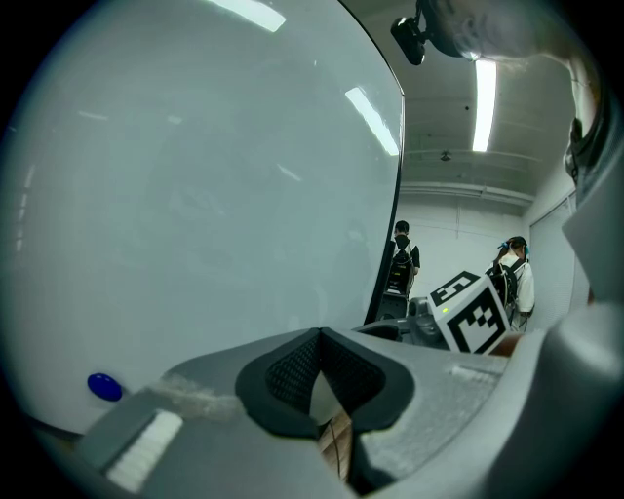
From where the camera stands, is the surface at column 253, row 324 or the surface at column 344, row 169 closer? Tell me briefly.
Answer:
The surface at column 253, row 324 is nearer the lens.
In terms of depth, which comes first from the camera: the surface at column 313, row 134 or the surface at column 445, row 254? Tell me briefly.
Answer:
The surface at column 313, row 134, by the look of it.
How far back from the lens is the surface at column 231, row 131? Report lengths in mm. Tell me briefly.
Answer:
It's about 98 mm away.
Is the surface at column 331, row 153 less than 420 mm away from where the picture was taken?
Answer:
Yes.
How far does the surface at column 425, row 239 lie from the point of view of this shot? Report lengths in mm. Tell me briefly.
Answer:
Estimated at 2805 mm.
